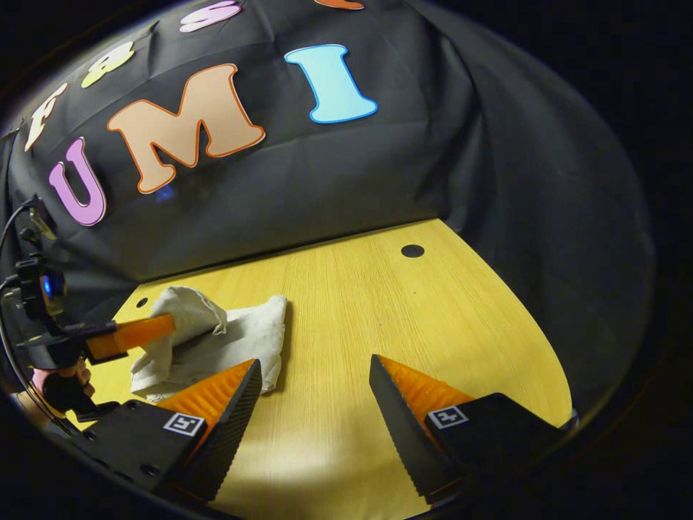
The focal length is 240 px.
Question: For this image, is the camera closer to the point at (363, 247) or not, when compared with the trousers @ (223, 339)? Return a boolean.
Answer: False

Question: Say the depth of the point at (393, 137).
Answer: The camera is 48 centimetres from the point at (393, 137).

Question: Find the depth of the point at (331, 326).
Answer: Its depth is about 39 centimetres.

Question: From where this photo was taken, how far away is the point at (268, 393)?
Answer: Roughly 28 centimetres from the viewpoint.

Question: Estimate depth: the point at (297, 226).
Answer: Looks like 58 centimetres.

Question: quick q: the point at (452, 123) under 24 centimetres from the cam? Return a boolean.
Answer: False

